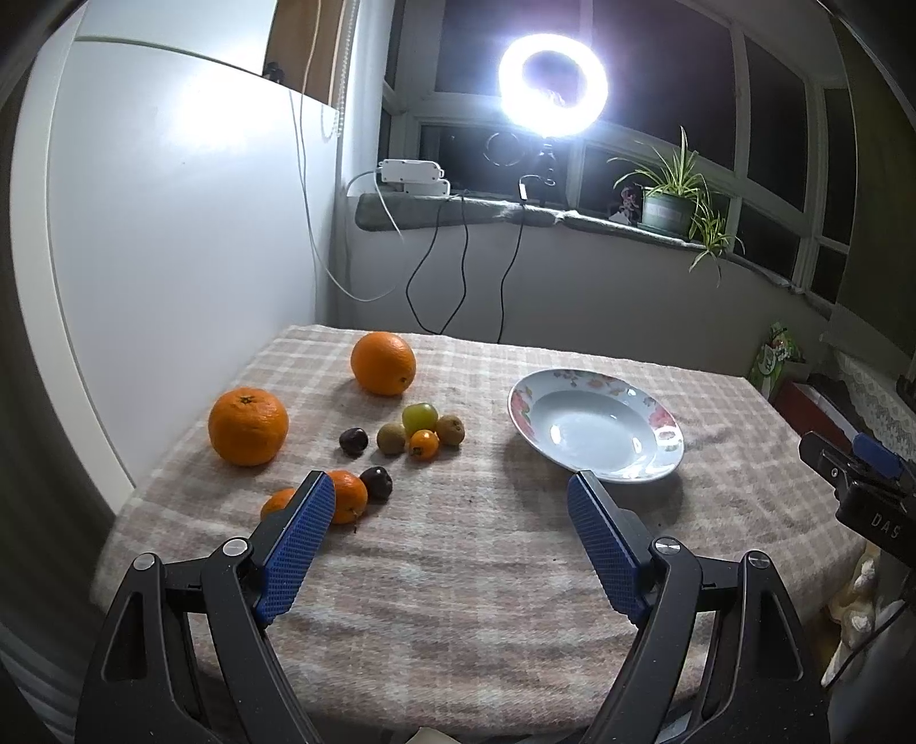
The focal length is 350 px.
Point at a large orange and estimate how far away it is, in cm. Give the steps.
Location: (383, 363)
Edges: (350, 360), (416, 366)
Size in pixels = √((416 − 350)² + (366 − 360)²) = 66 px
Real size ≈ 7.0 cm
Depth = focal length × real size / size in pixels = 350 × 7.0 / 66 = 37.1 cm
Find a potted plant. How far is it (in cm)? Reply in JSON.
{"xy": [669, 202], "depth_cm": 63.9}
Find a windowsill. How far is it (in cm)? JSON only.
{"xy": [415, 213], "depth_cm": 65.5}
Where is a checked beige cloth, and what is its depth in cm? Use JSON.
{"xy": [462, 610], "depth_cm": 17.6}
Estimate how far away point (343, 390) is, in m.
0.372
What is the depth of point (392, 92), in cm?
85.9
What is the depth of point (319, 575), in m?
0.186
